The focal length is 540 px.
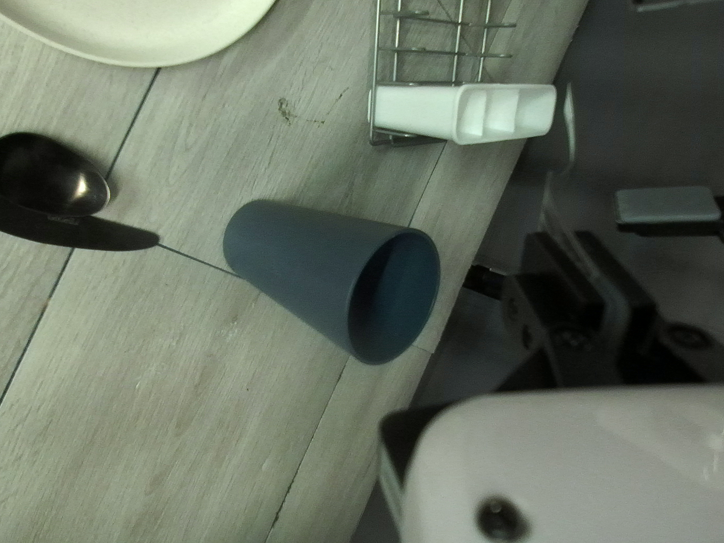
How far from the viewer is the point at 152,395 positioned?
1.314 ft

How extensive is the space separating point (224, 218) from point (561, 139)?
0.516 meters

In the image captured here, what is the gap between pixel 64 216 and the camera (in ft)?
1.021

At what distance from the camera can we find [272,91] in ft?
1.308

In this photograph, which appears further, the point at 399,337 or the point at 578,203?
the point at 578,203

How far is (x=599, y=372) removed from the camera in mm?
109

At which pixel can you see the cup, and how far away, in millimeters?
[305,262], 322 millimeters

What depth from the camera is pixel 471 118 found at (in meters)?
0.417

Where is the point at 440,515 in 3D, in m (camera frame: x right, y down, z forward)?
(0.010, 0.031, 0.070)

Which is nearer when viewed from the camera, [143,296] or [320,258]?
[320,258]

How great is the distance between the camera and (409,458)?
0.083 m

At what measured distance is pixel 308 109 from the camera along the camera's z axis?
42.7cm

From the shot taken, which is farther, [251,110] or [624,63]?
[624,63]

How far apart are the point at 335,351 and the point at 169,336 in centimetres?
19.1

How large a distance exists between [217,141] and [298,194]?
90 mm

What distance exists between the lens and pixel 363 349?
337mm

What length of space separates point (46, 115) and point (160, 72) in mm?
73

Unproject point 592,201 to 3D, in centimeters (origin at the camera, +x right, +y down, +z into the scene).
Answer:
(29.2, -8.9, 69.9)
